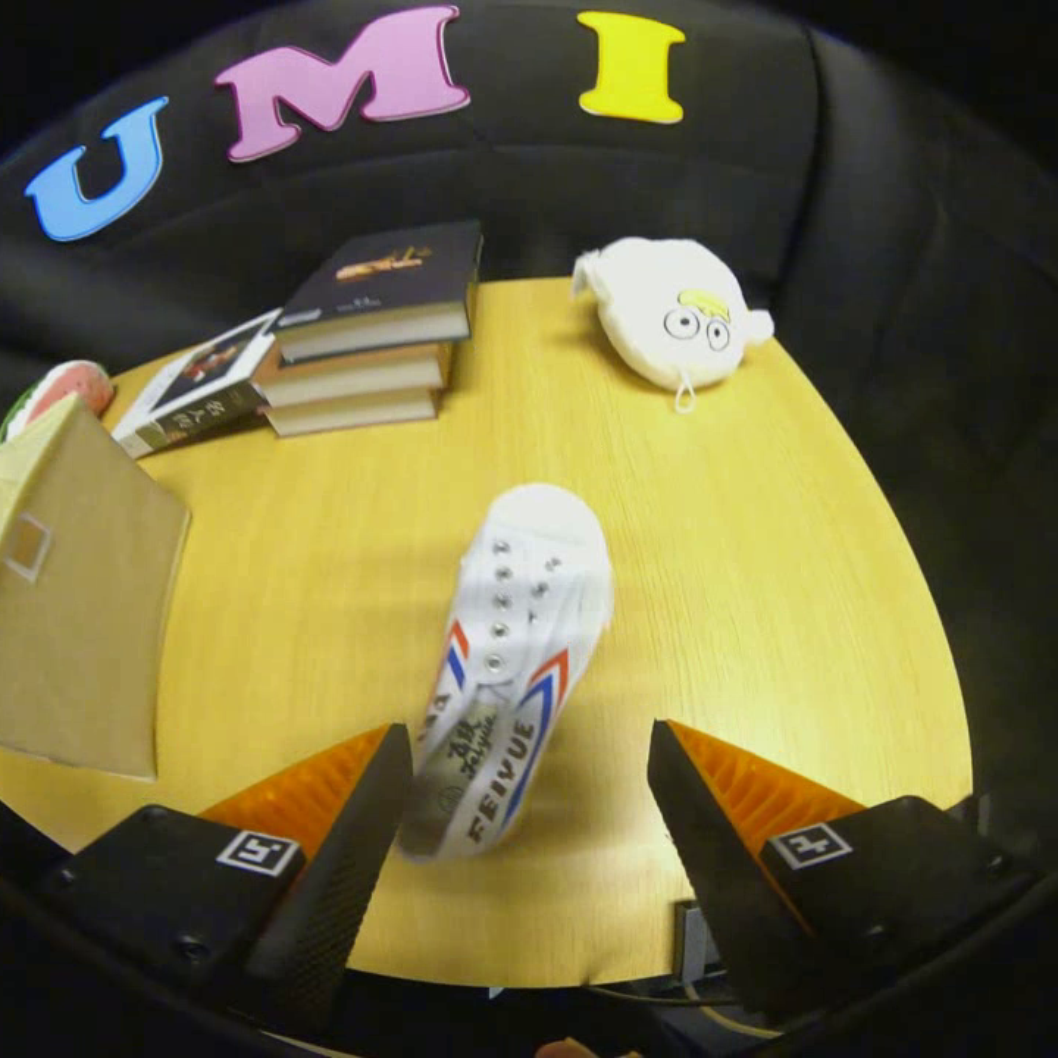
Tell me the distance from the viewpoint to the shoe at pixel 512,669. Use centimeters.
Approx. 23.4 cm.
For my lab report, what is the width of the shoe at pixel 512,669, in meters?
Approx. 0.069 m.
